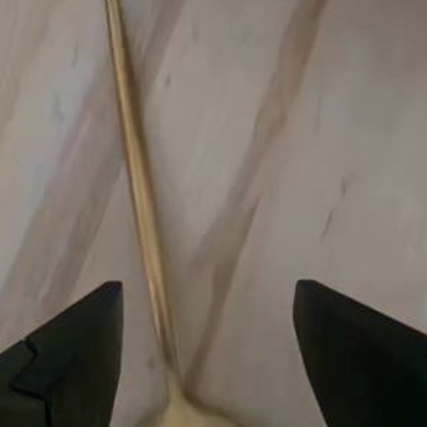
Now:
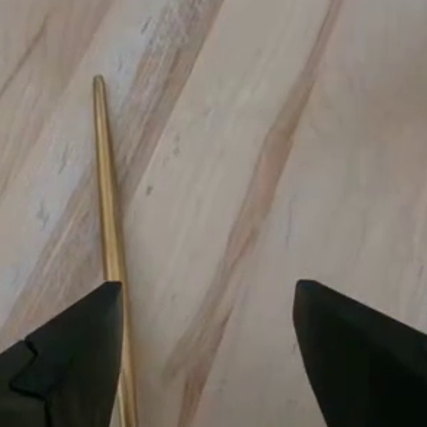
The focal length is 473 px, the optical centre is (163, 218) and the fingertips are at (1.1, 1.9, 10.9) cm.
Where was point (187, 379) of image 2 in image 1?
[216, 270]
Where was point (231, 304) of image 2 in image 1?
[259, 193]
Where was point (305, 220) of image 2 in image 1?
[336, 102]
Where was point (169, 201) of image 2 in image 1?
[189, 89]
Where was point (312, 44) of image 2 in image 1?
out of view
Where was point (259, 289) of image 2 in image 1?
[287, 179]
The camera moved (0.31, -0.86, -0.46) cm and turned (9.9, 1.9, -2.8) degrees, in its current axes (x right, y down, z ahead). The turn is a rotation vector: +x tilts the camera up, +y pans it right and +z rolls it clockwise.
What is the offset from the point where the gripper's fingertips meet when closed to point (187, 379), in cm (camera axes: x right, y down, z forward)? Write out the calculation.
In image 1: (216, 270)
Lens distortion: small
Without the rotation = (216, 270) rotated by (-9.9, -1.9, 2.8) degrees = (197, 357)
Parallax in y = 357 - 379 = -22 px
Pixels from centre = 357 - 218 = 139 px
Depth = (focal length · move down - pixels from centre · move ahead) / parallax = (473 · (-0.86) - 139 · (-0.46)) / (-22) = (-406.78 - (-63.94)) / (-22) = -342.84 / (-22) = 15.6 cm
Right of the camera = (x - centre x) · depth / focal length = (187 - 163) · 15.6 / 473 = 0.8 cm
Down from the camera = (y - centre y) · depth / focal length = (379 - 218) · 15.6 / 473 = 5.3 cm
Offset = (right, down, depth) - fingertips = (0.8, 5.3, 15.6) - (1.1, 1.9, 10.9) = (-0.3, 3.4, 4.7) cm
Is that point where the fingertips would close? no
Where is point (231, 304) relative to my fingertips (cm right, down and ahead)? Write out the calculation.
In image 1: (259, 193)
Lens distortion: small
Without the rotation = (259, 193) rotated by (-9.9, -1.9, 2.8) degrees = (242, 279)
Parallax in y = 279 - 304 = -25 px
Pixels from centre = 279 - 218 = 61 px
Depth = (focal length · move down - pixels from centre · move ahead) / parallax = (473 · (-0.86) - 61 · (-0.46)) / (-25) = (-406.78 - (-28.06)) / (-25) = -378.72 / (-25) = 15.1 cm
Right of the camera = (x - centre x) · depth / focal length = (231 - 163) · 15.1 / 473 = 2.2 cm
Down from the camera = (y - centre y) · depth / focal length = (304 - 218) · 15.1 / 473 = 2.7 cm
Offset = (right, down, depth) - fingertips = (2.2, 2.7, 15.1) - (1.1, 1.9, 10.9) = (1.1, 0.8, 4.2) cm
Is that point where the fingertips would close? no
